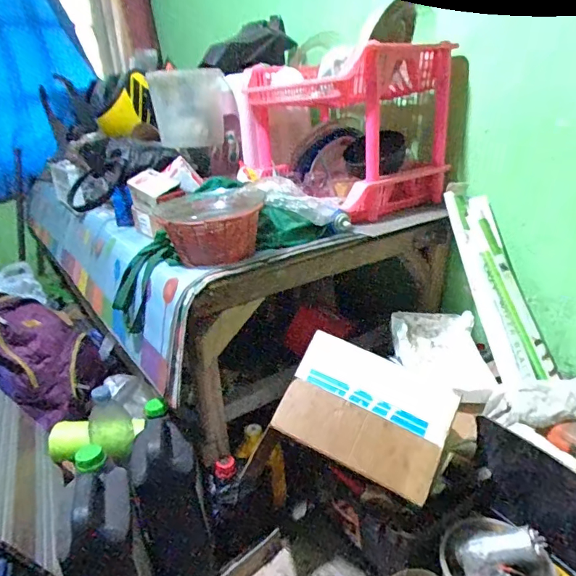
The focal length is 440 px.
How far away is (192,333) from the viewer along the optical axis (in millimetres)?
780

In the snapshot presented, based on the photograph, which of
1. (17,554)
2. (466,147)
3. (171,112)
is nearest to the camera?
(17,554)

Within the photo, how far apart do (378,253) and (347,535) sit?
60.4 centimetres

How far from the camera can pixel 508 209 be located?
0.991 m

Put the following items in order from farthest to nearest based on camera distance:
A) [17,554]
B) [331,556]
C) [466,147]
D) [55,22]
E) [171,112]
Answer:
1. [55,22]
2. [171,112]
3. [466,147]
4. [331,556]
5. [17,554]

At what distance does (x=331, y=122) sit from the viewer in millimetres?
1262

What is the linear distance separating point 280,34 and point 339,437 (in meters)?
1.140

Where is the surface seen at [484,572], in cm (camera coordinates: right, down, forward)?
(30.9, 44.8, 69.4)

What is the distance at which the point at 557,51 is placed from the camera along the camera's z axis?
830 millimetres

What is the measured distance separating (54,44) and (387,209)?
1827 mm

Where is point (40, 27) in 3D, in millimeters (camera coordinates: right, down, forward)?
(-1055, -1108, 1877)

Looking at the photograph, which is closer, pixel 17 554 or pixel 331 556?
pixel 17 554

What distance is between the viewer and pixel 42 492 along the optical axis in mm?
836

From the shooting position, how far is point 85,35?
2.019 metres

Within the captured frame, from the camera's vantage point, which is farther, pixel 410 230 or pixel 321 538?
pixel 410 230

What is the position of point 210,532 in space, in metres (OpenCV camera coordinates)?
(-0.152, 0.477, 0.858)

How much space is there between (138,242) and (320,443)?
658 mm

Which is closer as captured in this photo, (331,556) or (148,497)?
(148,497)

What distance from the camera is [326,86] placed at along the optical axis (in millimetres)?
940

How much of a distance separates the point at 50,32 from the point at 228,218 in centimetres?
180.5

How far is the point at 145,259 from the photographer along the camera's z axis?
893mm

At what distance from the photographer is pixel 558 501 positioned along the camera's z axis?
0.682 metres

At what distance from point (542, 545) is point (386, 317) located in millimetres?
577
